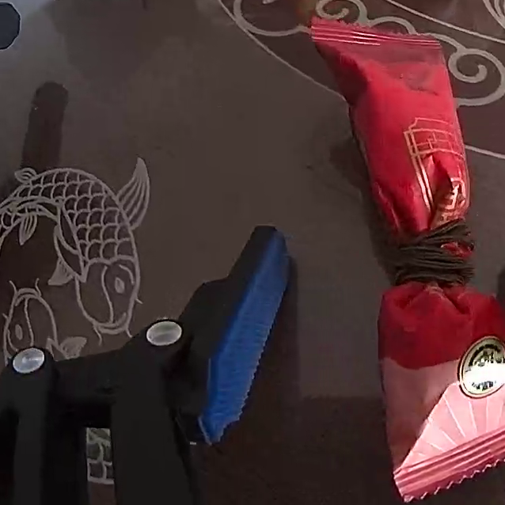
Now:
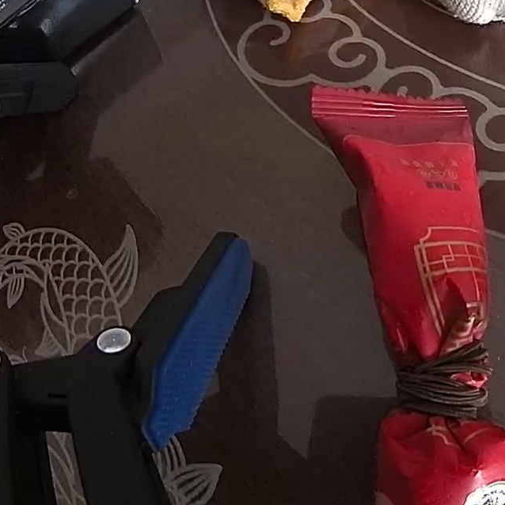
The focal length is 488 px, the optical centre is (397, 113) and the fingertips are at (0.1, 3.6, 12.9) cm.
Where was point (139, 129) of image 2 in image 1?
[144, 81]
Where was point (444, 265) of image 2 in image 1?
[429, 146]
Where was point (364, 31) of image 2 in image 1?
out of view
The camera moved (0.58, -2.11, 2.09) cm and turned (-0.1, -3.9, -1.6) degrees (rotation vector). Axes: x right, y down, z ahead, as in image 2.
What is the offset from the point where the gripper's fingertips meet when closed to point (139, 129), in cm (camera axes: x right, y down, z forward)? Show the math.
Match in image 1: (144, 81)
Lens distortion: too large to triangulate
Depth ≈ 14.7 cm
Right of the camera ≈ -8.6 cm
Down from the camera ≈ 0.5 cm
Offset = (right, down, depth) − fingertips = (-8.6, 0.5, 14.7) − (0.1, 3.6, 12.9) = (-8.7, -3.1, 1.8) cm
Would closing now pinch that exact spot? no
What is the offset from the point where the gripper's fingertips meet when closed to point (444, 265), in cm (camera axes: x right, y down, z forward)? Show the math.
Match in image 1: (429, 146)
Lens distortion: small
Without the rotation = (429, 146) rotated by (0.1, 3.9, 1.6) degrees = (462, 147)
Disparity in y = 147 − 265 = -118 px
Pixels from centre = 147 − 113 = 34 px
Depth = (focal length × move down − pixels from centre × move ahead) / disparity = (488 × (-2.11) − 34 × 2.09) / (-118) = (-1029.68 − 71.06) / (-118) = -1100.74 / (-118) = 9.3 cm
Right of the camera = (x − centre x) × depth / focal length = (444 − 397) × 9.3 / 488 = 0.9 cm
Down from the camera = (y − centre y) × depth / focal length = (265 − 113) × 9.3 / 488 = 2.9 cm
Offset = (right, down, depth) − fingertips = (0.9, 2.9, 9.3) − (0.1, 3.6, 12.9) = (0.8, -0.7, -3.6) cm
Would closing now pinch that exact spot? maybe
